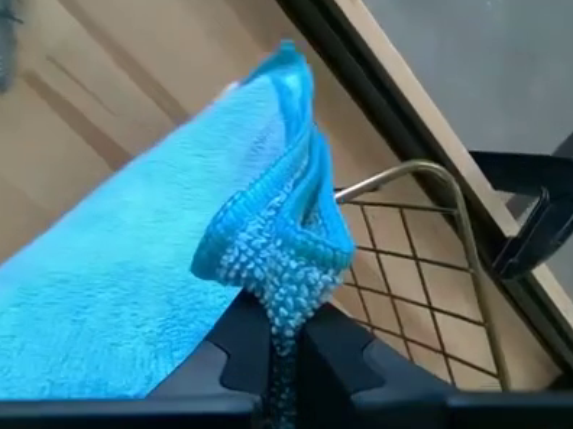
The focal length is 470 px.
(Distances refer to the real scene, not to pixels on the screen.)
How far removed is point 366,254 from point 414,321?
70 millimetres

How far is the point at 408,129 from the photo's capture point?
32.5cm

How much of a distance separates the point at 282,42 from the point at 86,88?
120 mm

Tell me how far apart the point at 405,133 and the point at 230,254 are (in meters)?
0.260

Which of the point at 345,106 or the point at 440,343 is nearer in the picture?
the point at 345,106

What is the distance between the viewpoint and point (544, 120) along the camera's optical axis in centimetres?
135.3

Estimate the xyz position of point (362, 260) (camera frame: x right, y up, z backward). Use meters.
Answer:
(0.053, -0.033, -0.345)

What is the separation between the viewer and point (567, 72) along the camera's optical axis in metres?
1.363

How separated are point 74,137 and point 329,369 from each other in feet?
0.785

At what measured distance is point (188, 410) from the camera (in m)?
0.034

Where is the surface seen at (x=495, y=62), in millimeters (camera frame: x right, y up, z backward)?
(523, 384, -1259)

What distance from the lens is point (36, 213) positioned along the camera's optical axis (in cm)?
25.6

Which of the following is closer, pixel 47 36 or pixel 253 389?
pixel 253 389

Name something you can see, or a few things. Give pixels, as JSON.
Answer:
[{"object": "light blue towel", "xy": [97, 292]}]

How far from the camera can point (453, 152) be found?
340 millimetres

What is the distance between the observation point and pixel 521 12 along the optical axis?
1.273 metres

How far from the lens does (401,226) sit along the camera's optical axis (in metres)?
0.352

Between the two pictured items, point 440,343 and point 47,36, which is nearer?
point 47,36
